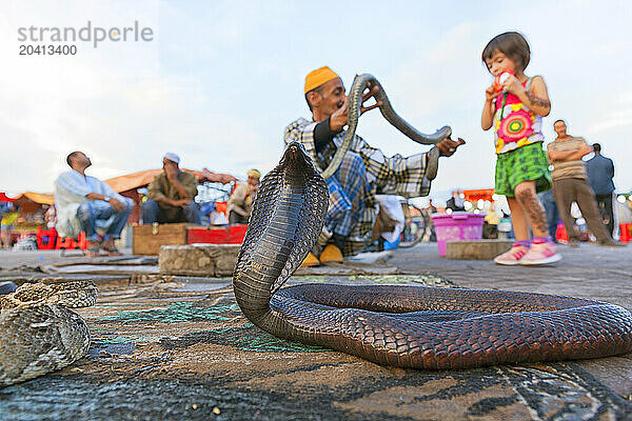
From one end to the other, the young girl seen at (518, 145) is roughly 3.2ft.
In camera coordinates, the man in orange cap seen at (352, 169) has a depth of 7.4ft.
The depth of the young girl seen at (518, 145) is 7.1ft.
Looking through the camera, the wooden crate seen at (157, 237) is about 10.5ft away.
